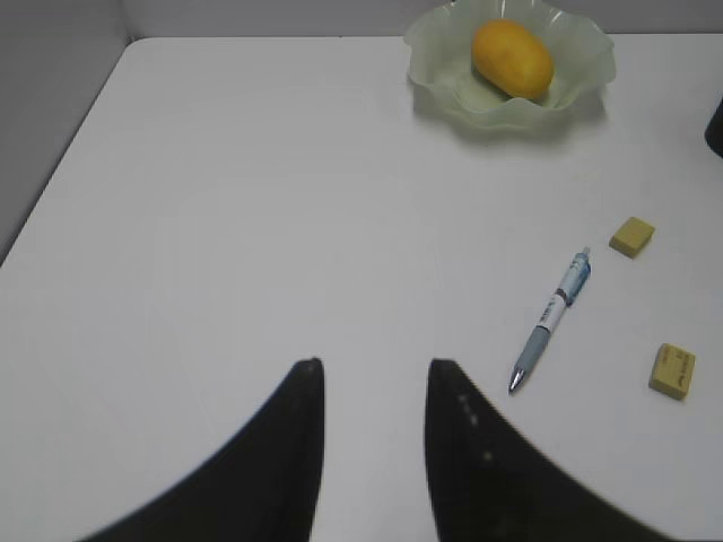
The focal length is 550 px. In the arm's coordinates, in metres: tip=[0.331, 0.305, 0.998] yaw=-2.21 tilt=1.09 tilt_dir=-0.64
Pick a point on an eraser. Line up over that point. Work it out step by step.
Eraser: at (673, 366)
Going straight down, the gripper lands: below the image
Error right in the image ≈ 0.209 m
Error up in the image ≈ 0.138 m
Image right, in the arm's axes = (cos(yaw), sin(yaw)) = (cos(-2.21), sin(-2.21)) = (-0.597, -0.803)
Image up, in the arm's axes = (-sin(yaw), cos(yaw)) = (0.803, -0.597)
Move = error right · image right + error up · image up = 0.209 · (-0.597, -0.803) + 0.138 · (0.803, -0.597) = (-0.014, -0.250) m
Goal = tip + move = (0.331, 0.305) + (-0.014, -0.250) = (0.317, 0.055) m
Length of the move = √((-0.014)² + (-0.250)²) = 0.250 m
Lined up already (within 0.02 m)? 0.250 ≥ 0.02, so no
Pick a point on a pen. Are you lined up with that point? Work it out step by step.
Pen: at (578, 271)
Going straight down, the gripper lands: below the image
Error right in the image ≈ 0.165 m
Error up in the image ≈ 0.220 m
Image right, in the arm's axes = (cos(yaw), sin(yaw)) = (cos(-2.21), sin(-2.21)) = (-0.597, -0.803)
Image up, in the arm's axes = (-sin(yaw), cos(yaw)) = (0.803, -0.597)
Move = error right · image right + error up · image up = 0.165 · (-0.597, -0.803) + 0.220 · (0.803, -0.597) = (0.078, -0.264) m
Goal = tip + move = (0.331, 0.305) + (0.078, -0.264) = (0.409, 0.041) m
Length of the move = √(0.078² + (-0.264)²) = 0.275 m
Lined up (within 0.02 m)? 0.275 ≥ 0.02, so no
